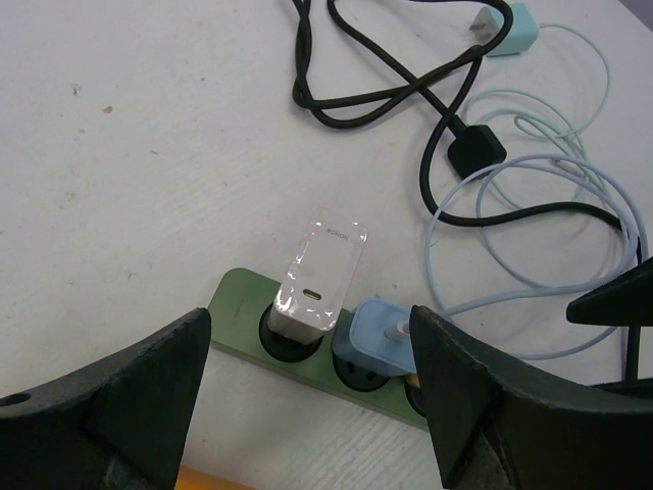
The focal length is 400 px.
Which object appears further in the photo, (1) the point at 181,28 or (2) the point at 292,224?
(1) the point at 181,28

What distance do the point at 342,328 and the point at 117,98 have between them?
0.231m

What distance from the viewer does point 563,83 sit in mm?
384

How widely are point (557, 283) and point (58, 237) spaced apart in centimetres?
35.0

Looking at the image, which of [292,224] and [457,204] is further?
[457,204]

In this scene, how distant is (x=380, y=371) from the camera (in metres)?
0.208

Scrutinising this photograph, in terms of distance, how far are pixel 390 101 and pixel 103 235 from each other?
0.747 feet

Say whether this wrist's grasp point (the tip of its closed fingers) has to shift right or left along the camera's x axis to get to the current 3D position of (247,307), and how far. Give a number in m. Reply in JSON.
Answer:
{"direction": "left", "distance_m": 0.040}

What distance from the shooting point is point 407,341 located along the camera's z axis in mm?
189

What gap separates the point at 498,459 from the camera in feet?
0.249

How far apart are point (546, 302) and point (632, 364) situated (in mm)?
75

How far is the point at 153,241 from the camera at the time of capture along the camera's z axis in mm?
254

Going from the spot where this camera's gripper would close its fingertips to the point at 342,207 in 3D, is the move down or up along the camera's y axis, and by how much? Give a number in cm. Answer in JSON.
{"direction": "up", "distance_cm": 5.4}

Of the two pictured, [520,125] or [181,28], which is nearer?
[181,28]

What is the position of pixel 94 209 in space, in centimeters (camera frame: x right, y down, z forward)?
(-15.3, -2.5, 25.4)

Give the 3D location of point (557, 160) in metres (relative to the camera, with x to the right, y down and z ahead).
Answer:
(0.197, -0.077, 0.346)

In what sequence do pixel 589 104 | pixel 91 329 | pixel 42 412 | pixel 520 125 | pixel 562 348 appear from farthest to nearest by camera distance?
pixel 589 104
pixel 520 125
pixel 562 348
pixel 91 329
pixel 42 412

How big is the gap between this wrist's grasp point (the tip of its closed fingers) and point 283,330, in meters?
0.058

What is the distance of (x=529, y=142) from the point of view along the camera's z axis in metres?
0.347

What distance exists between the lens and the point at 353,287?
0.887ft

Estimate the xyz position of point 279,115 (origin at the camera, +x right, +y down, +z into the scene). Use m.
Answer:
(-0.042, -0.102, 0.305)

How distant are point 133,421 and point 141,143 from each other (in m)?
0.236

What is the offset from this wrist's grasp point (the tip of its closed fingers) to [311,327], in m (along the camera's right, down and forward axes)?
(-0.001, 0.010, 0.024)

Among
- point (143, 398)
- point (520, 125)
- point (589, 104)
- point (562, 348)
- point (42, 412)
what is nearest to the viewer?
point (42, 412)

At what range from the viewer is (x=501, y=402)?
0.243ft

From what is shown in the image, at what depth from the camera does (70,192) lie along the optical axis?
10.02 inches

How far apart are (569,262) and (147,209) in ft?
1.037
